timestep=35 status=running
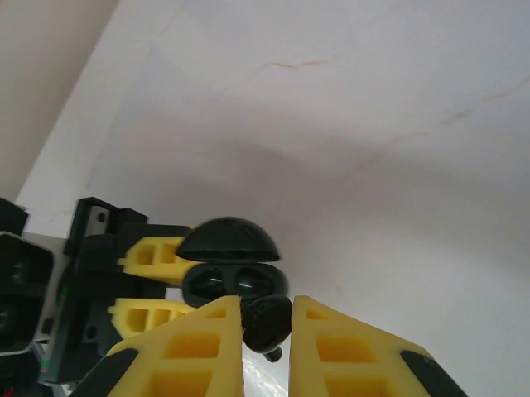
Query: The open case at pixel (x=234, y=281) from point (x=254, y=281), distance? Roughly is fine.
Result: Approximately 8 millimeters.
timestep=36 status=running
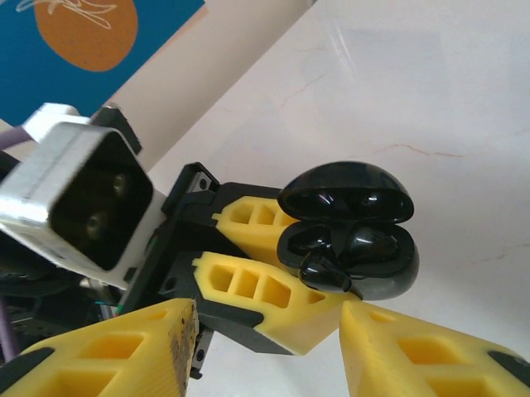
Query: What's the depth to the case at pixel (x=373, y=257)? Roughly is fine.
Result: Approximately 104 millimeters.
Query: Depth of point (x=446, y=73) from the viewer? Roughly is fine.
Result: Approximately 384 millimeters.
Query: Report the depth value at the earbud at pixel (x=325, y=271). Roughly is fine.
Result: Approximately 107 millimeters.
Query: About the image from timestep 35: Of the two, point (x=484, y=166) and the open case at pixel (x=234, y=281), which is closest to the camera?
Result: The open case at pixel (x=234, y=281).
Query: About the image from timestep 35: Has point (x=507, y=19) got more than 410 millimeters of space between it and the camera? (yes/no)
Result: No.
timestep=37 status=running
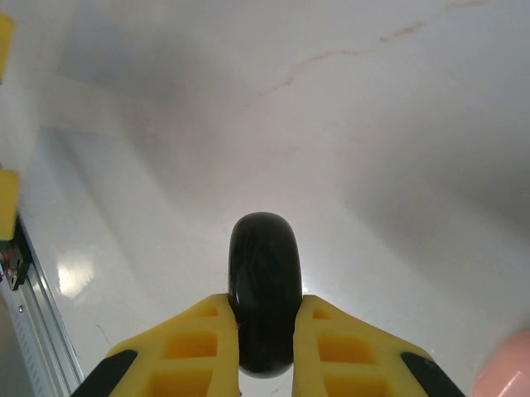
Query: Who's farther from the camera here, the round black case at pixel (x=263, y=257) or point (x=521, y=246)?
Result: Point (x=521, y=246).
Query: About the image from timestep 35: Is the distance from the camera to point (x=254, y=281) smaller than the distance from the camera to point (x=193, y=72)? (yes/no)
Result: Yes.
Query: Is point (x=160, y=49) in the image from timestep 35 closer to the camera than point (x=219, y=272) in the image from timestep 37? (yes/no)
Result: No.
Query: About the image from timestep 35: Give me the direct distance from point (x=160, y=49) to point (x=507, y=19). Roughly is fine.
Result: Approximately 392 millimeters.
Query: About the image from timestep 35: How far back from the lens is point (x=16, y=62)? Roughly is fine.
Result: Approximately 550 millimeters.
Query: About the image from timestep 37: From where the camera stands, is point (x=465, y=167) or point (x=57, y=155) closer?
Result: Point (x=465, y=167).
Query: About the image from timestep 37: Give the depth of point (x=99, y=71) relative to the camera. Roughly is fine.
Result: Approximately 305 millimeters.
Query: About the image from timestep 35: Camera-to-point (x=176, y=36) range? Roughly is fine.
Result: Approximately 434 millimeters.
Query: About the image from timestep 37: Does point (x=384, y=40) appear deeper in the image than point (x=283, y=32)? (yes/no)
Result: No.
